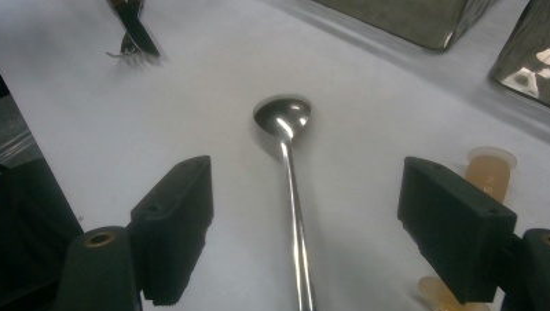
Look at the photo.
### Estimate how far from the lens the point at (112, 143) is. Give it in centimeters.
20.7 cm

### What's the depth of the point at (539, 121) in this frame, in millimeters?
170 mm

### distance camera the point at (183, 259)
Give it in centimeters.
7.3 cm

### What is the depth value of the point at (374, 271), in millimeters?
140 mm

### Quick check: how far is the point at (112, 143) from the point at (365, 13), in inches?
8.3 in

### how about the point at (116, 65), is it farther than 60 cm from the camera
No

